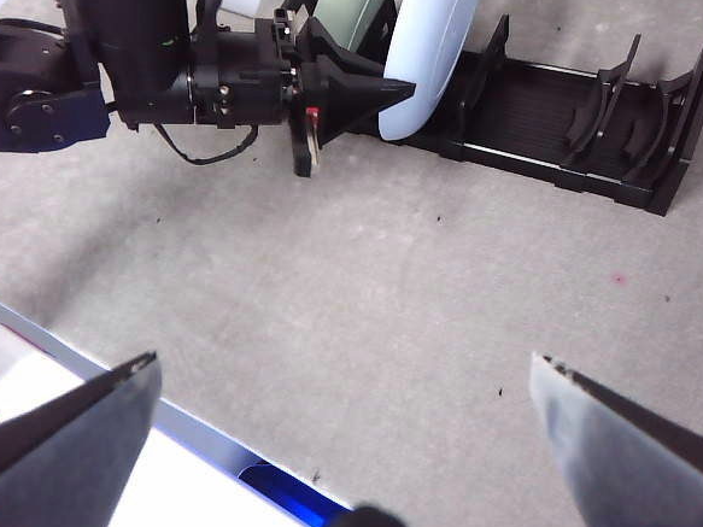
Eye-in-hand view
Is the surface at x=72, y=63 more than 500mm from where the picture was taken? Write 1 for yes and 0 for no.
0
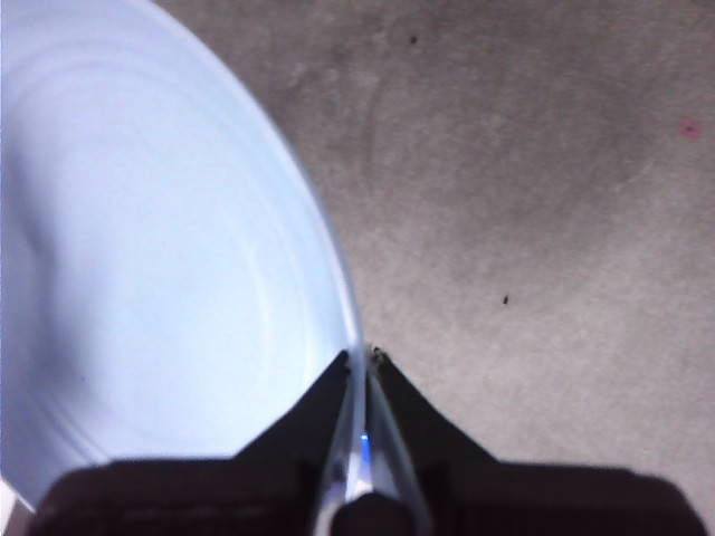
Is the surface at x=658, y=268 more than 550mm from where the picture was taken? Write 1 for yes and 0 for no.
0
